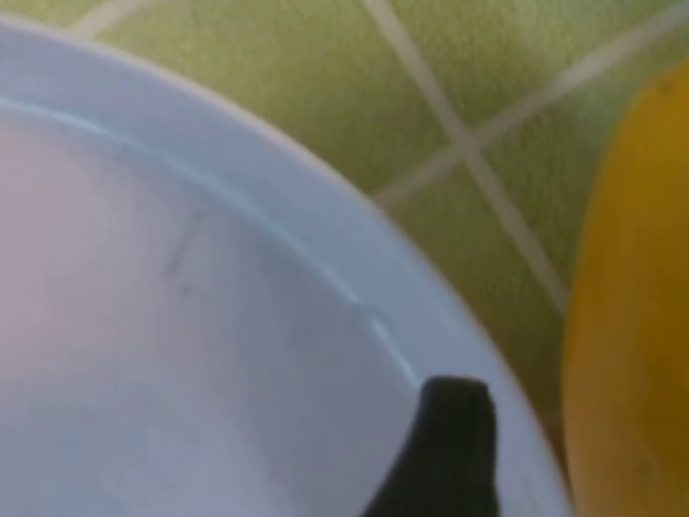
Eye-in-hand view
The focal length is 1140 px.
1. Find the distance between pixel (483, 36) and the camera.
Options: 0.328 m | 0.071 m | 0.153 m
0.153 m
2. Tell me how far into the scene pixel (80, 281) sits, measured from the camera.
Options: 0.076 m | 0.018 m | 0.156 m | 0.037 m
0.156 m
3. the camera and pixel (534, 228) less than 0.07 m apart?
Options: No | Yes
No
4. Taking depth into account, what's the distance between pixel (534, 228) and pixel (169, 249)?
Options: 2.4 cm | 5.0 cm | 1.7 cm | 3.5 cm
5.0 cm
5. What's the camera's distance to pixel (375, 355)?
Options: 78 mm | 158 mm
158 mm
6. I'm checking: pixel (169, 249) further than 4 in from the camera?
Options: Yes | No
Yes
